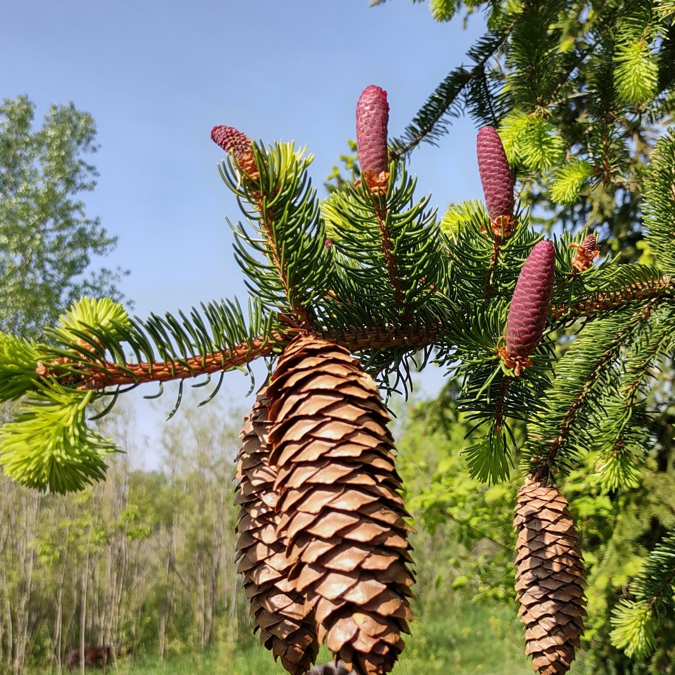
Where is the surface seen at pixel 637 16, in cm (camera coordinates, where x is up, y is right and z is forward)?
(42, 40, 86)

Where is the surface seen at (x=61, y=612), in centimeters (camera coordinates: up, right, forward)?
(-176, -177, 422)

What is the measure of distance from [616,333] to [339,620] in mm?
425

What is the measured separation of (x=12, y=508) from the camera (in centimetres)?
427

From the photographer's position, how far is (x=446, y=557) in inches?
195

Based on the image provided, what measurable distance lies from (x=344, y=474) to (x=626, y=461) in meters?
0.51

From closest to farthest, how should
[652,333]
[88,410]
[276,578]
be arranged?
[276,578]
[88,410]
[652,333]

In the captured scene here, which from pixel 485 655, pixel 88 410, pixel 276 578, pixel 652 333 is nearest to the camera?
pixel 276 578

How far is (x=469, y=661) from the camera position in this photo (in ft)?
14.0

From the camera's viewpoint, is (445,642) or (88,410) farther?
(445,642)

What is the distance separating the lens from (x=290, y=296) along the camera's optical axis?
33cm

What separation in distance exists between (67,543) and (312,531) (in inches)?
177

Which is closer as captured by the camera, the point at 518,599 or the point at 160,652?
the point at 518,599

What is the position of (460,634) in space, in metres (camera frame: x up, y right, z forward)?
(-2.13, 0.89, 4.61)

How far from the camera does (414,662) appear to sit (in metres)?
4.06

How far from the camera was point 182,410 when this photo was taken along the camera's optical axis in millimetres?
4631

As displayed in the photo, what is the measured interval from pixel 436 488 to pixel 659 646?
0.81 meters

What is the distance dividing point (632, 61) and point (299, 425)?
769 millimetres

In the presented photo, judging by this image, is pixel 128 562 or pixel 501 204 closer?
pixel 501 204

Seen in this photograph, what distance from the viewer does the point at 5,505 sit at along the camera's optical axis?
4215 millimetres

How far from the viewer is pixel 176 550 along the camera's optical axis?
475 cm

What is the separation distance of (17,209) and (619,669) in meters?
5.04

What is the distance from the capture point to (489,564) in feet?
7.48
